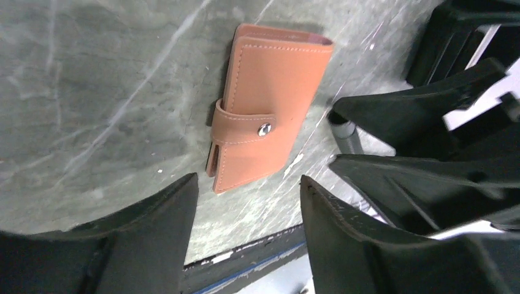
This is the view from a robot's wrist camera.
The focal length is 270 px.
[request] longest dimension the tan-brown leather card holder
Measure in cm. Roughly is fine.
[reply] 11 centimeters.
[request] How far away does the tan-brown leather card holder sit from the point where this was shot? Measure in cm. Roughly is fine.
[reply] 14 centimeters.
